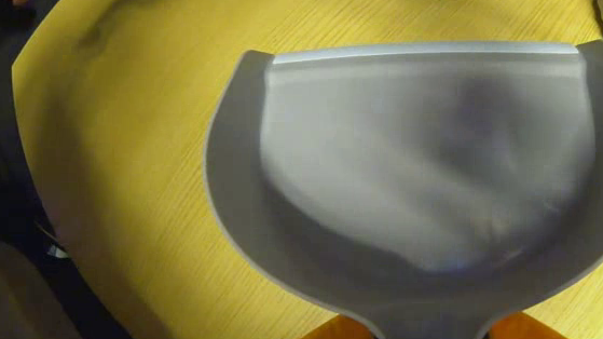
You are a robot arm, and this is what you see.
Measured in 3D, the distance from the spot at pixel [355, 145] to the dustpan @ [428, 161] is 4.0 cm.
For the spot at pixel [197, 121] versus the spot at pixel [356, 243], the deeper object is the spot at pixel [197, 121].
Of the pair the spot at pixel [549, 112] and the spot at pixel [282, 153], the one farther out is the spot at pixel [282, 153].
The camera sees the dustpan @ [428, 161] at a depth of 16.2 cm.
In the real scene, the spot at pixel [282, 153] and the spot at pixel [380, 108] are separated by 6.1 cm, point to point.
The camera is separated from the spot at pixel [355, 145] by 17.9 cm.
